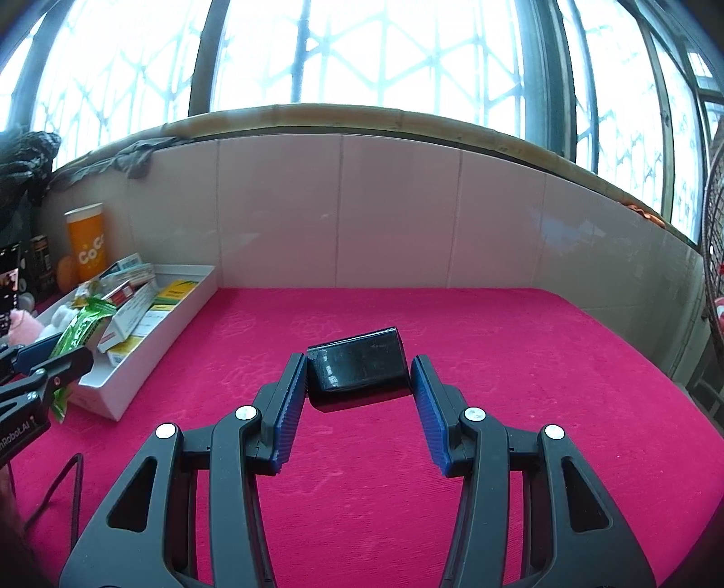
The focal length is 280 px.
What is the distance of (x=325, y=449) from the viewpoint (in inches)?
7.04

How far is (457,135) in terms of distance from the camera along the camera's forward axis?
41.7 centimetres

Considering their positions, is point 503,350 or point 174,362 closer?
point 174,362

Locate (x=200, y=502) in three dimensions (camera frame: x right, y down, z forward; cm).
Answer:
(-10.2, 13.3, 12.1)

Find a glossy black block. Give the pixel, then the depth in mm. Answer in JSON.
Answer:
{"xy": [358, 367], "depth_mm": 110}

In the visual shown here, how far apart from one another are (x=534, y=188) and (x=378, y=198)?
1.012 ft

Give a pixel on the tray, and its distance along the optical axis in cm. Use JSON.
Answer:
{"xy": [150, 367], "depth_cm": 22.0}

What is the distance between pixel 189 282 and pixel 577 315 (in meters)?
0.65

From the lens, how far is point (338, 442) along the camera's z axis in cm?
18.6

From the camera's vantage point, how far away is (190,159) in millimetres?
351

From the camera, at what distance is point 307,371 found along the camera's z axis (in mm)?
112

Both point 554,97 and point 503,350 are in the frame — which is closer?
point 503,350

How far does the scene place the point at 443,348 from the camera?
1.012ft

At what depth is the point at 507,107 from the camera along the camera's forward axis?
0.56 metres

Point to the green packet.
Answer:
(82, 326)

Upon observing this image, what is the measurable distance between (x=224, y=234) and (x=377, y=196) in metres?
0.25

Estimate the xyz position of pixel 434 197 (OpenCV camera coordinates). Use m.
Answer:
(0.123, -0.158, 0.419)

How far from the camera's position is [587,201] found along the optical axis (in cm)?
44.2

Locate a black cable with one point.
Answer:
(77, 490)

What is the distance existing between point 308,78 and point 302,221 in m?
0.39

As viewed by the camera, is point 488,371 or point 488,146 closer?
point 488,371
